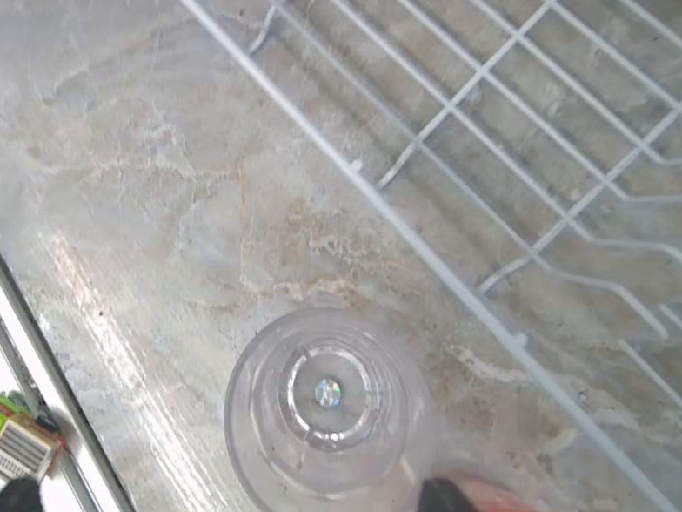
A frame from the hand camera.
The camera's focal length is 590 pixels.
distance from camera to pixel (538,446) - 335 mm.
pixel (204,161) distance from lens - 343 mm.
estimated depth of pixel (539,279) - 341 mm.
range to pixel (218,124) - 345 mm.
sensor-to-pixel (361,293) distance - 339 mm.
